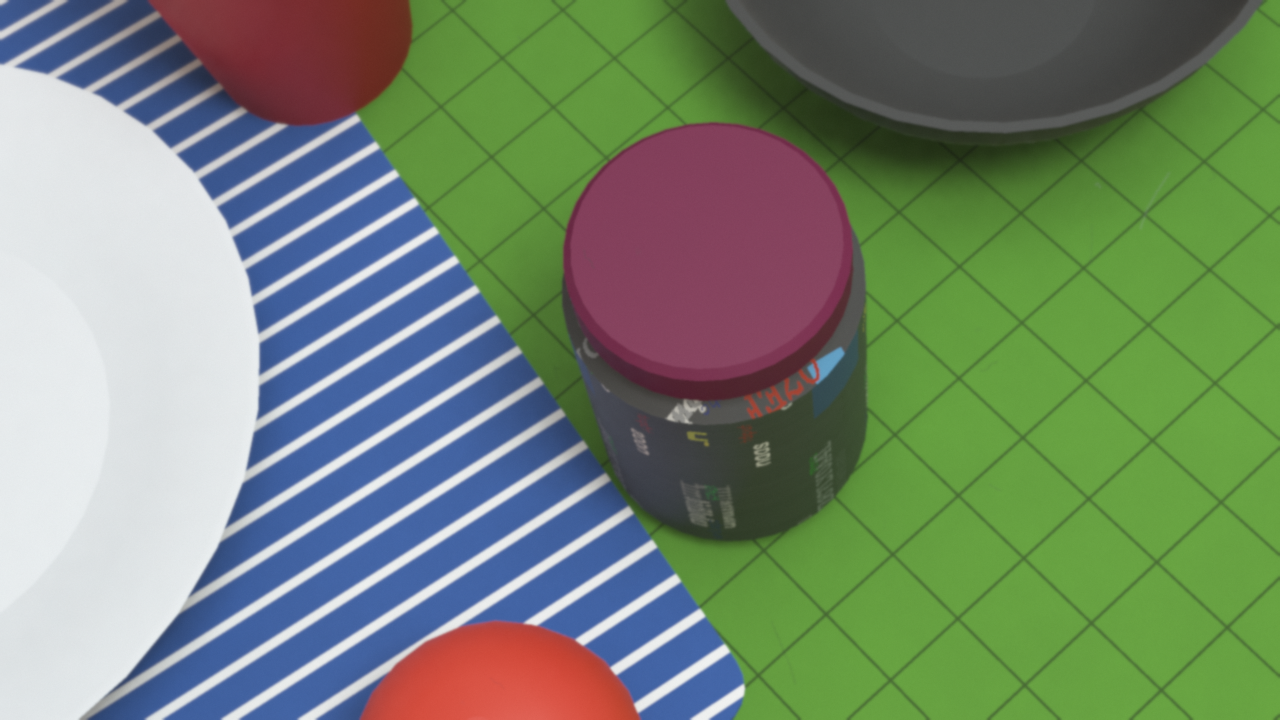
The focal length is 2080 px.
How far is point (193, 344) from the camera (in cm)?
56.3
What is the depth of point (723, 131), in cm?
47.1
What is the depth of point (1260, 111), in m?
0.577
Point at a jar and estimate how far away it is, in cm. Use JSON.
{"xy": [720, 328], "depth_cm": 45.1}
